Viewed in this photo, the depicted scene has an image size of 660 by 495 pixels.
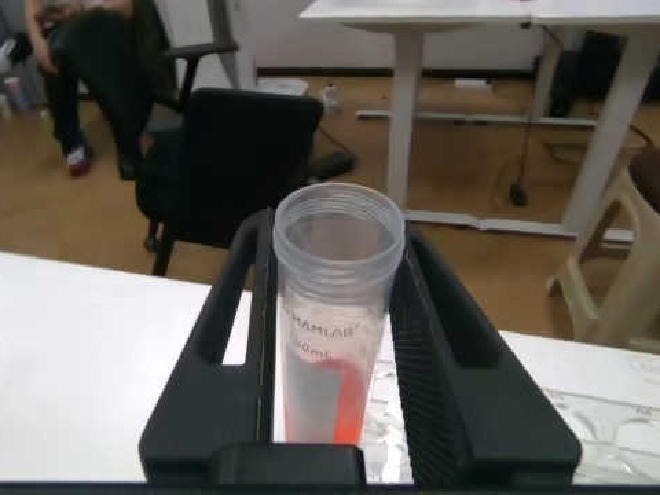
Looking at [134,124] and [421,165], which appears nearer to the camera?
[134,124]

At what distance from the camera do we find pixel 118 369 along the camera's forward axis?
31.3 cm

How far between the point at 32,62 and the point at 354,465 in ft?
11.407

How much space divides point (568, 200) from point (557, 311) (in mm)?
629

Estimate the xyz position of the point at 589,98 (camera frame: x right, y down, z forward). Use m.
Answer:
(1.385, -0.801, 2.499)

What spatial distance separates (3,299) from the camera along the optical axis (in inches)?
14.70

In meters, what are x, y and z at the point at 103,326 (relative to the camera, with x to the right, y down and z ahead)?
(-0.183, 0.064, 0.345)

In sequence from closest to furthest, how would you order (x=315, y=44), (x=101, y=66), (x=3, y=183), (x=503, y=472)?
1. (x=503, y=472)
2. (x=101, y=66)
3. (x=3, y=183)
4. (x=315, y=44)

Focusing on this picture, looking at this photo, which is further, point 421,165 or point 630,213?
point 421,165

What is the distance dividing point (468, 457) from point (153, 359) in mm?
295

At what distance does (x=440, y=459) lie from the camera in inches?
3.19

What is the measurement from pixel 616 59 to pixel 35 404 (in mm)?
2877

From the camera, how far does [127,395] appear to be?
11.69 inches

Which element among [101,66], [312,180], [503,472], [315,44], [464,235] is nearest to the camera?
[503,472]

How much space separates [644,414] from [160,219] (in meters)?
0.934

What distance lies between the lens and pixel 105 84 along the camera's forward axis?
0.846 metres

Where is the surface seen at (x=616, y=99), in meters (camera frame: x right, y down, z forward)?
(0.779, -0.403, 1.275)

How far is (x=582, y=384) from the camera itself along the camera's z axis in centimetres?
29.5

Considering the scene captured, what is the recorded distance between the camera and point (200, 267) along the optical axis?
1496mm

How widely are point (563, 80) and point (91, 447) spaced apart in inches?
101.44

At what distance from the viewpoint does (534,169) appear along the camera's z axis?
6.381 ft

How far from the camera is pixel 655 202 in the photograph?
0.945 metres

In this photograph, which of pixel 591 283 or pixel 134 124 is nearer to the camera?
pixel 134 124
